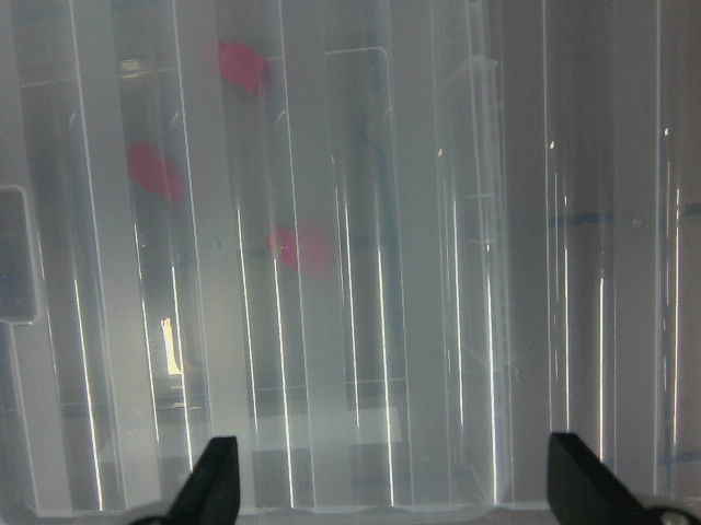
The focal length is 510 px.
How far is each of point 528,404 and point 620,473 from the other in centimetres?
11.5

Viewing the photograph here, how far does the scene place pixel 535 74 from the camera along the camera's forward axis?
1.487 feet

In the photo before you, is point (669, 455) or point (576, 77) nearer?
point (576, 77)

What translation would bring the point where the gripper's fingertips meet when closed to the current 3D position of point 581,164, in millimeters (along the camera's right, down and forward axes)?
(193, -146, 301)

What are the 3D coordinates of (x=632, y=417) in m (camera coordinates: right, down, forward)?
(0.265, 0.152, 0.485)

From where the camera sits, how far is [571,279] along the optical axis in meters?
0.472

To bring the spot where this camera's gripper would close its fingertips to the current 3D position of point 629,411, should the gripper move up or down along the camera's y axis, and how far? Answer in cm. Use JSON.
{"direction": "down", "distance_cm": 8.7}

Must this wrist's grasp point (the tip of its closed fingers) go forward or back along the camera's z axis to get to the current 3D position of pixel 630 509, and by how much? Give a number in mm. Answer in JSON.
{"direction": "back", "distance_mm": 49}

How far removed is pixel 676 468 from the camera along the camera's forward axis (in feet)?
1.606

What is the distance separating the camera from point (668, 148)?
457 mm

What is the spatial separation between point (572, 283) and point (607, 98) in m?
0.170

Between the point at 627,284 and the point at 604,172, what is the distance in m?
0.107

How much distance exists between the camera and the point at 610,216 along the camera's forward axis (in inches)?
18.31

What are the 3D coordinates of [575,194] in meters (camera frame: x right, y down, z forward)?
(0.200, -0.060, 0.464)

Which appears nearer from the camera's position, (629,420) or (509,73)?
(509,73)

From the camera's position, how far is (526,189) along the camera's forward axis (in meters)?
0.464

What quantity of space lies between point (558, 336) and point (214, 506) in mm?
422

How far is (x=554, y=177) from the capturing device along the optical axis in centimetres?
46.3

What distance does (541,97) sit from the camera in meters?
0.455

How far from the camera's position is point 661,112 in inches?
17.87

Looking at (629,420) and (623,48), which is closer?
(623,48)

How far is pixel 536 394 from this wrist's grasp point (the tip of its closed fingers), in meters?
0.370

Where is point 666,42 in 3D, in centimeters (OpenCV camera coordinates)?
(27.5, -19.3, 44.7)

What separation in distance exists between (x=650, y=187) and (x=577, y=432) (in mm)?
241

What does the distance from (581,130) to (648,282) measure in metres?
0.155
